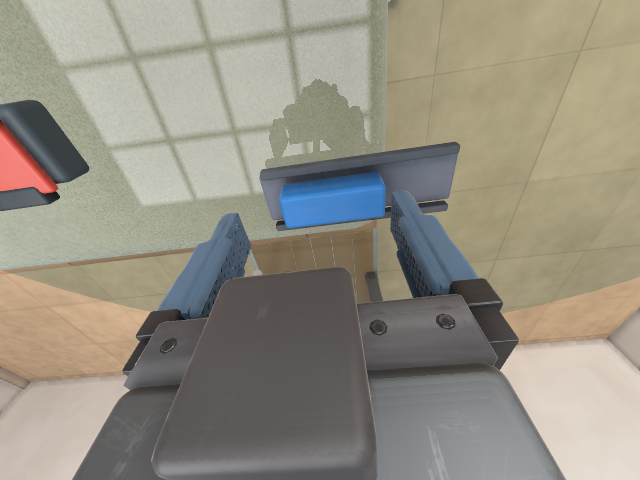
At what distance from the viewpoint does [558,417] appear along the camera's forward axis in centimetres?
149.6

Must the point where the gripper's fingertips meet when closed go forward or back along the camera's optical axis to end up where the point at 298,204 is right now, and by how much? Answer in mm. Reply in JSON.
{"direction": "forward", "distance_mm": 48}

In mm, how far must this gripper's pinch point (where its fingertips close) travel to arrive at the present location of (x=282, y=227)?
96

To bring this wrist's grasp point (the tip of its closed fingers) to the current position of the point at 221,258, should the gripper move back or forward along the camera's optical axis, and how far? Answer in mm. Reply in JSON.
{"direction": "back", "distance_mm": 37}

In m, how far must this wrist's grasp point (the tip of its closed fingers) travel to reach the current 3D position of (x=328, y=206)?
0.053

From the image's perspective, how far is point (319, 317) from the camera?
46 millimetres

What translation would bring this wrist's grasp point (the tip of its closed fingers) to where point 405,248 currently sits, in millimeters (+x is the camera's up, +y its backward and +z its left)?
(-17, 32, -47)

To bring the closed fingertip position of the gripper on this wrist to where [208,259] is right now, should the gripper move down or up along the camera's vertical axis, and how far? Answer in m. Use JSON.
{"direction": "down", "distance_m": 0.022}

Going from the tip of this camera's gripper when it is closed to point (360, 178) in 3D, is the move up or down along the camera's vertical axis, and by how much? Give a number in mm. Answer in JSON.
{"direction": "up", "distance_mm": 41}

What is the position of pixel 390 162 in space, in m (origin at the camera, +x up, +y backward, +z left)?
(0.066, -0.207, -0.060)

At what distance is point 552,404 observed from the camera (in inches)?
61.01

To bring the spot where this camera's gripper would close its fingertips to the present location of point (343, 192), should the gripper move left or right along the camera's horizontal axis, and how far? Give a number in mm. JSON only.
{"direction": "right", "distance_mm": 22}

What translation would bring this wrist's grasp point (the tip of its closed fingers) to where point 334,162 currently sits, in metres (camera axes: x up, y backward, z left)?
(0.054, -0.050, -0.015)

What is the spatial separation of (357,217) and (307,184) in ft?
0.175

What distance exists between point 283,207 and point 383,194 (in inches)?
3.32

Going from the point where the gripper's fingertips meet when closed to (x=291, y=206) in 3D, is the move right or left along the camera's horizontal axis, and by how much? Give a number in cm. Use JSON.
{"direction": "left", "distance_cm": 2.2}

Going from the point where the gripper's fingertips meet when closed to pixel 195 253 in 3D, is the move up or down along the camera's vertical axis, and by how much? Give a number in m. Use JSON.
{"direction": "down", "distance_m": 0.019}

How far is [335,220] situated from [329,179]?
0.038 metres

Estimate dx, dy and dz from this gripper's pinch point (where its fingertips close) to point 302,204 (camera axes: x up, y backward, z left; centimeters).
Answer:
(1.8, -4.8, 1.2)

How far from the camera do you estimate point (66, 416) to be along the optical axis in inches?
75.48
